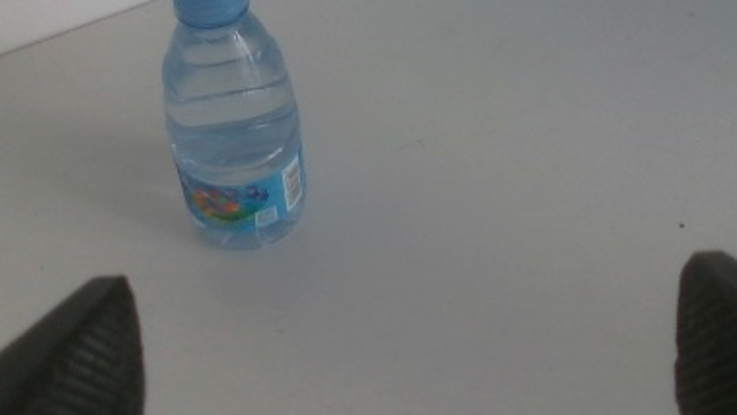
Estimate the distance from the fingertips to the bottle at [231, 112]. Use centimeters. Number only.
29.0
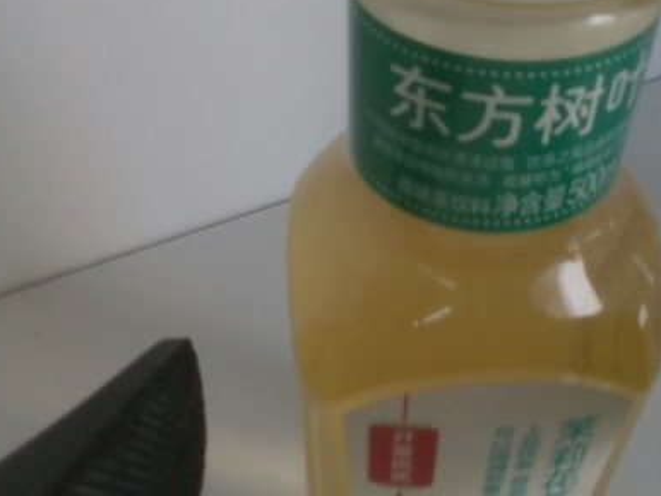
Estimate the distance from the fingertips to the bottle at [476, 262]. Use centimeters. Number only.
18.4
